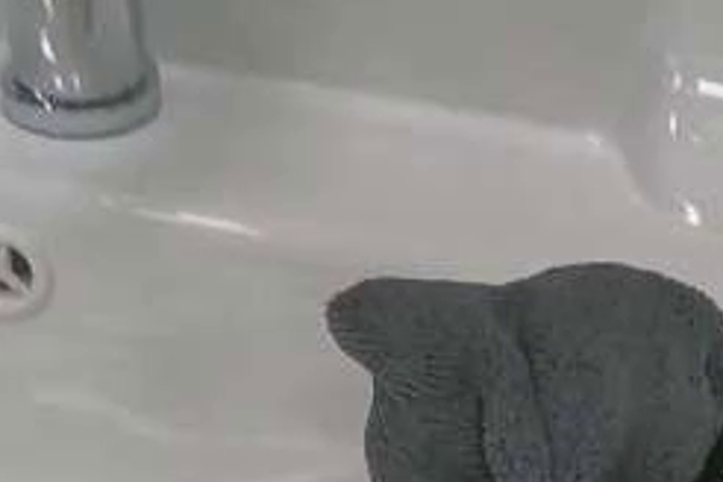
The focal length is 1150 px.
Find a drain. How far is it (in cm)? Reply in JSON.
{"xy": [7, 280], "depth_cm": 33.6}
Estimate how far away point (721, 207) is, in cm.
37.4
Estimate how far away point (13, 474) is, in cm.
34.5
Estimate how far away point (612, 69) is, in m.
0.388
